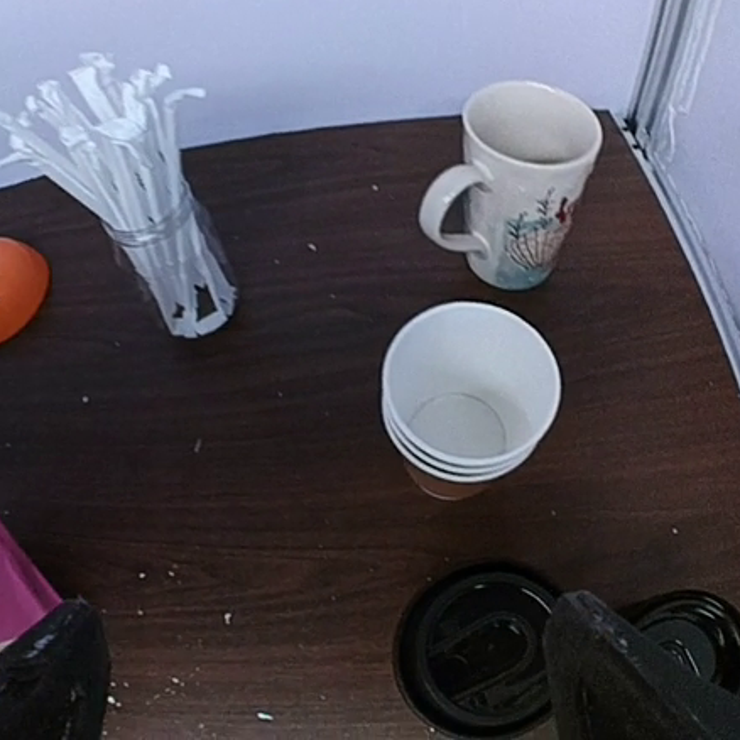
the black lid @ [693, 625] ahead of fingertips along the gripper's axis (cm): 9.0
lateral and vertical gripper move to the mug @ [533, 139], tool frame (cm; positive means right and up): (15.1, 6.4)
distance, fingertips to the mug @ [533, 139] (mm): 368
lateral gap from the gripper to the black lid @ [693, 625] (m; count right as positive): 0.202
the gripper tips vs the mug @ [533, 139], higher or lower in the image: lower
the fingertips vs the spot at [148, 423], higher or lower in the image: lower
